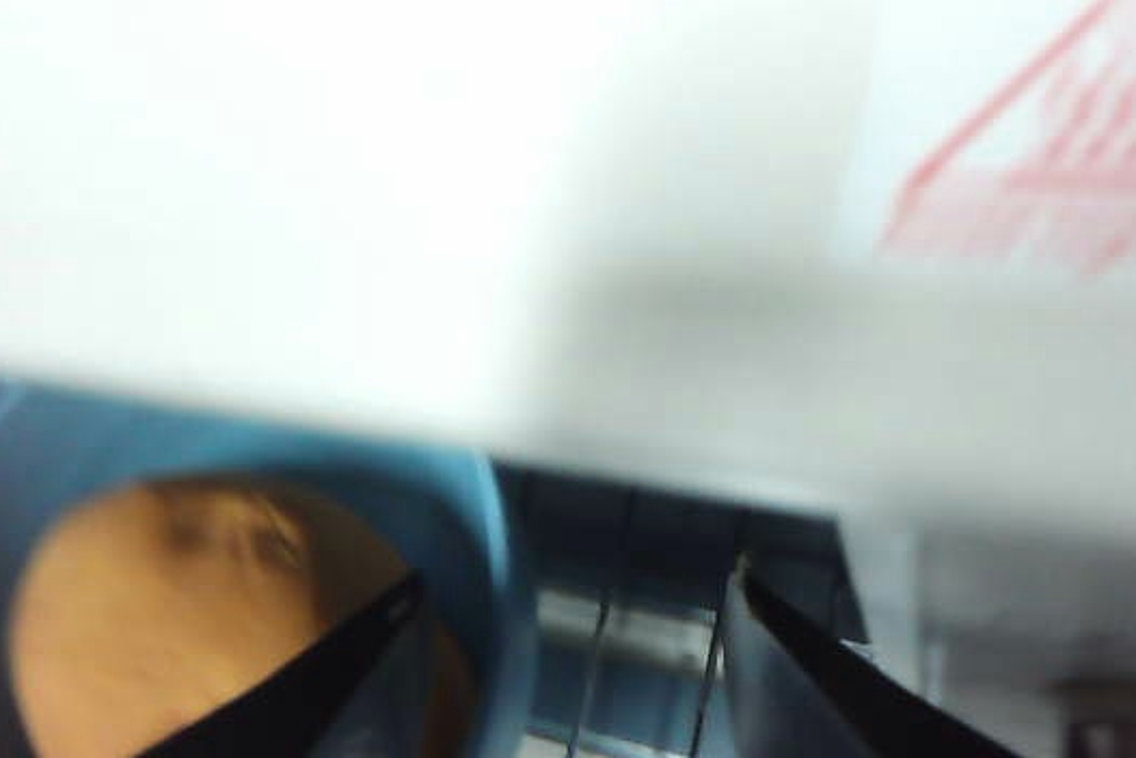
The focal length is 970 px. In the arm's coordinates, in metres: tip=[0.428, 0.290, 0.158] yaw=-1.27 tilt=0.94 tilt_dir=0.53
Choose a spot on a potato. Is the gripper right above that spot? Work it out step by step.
Potato: at (163, 618)
Where the gripper would land: (578, 597)
Gap right in the picture: about -0.064 m
Gap up in the picture: about 0.002 m
Picture right, in the arm's axes = (cos(yaw), sin(yaw)) = (cos(-1.27), sin(-1.27)) = (0.296, -0.955)
Picture up, in the arm's axes = (-sin(yaw), cos(yaw)) = (0.955, 0.296)
Move = gap right * picture right + gap up * picture up = -0.064 * (0.296, -0.955) + 0.002 * (0.955, 0.296) = (-0.017, 0.062) m
Goal = tip + move = (0.428, 0.290) + (-0.017, 0.062) = (0.411, 0.352) m
Distance to move = sqrt((-0.017)^2 + 0.062^2) = 0.064 m
Lined up (within 0.02 m)? 0.064 >= 0.02, so no
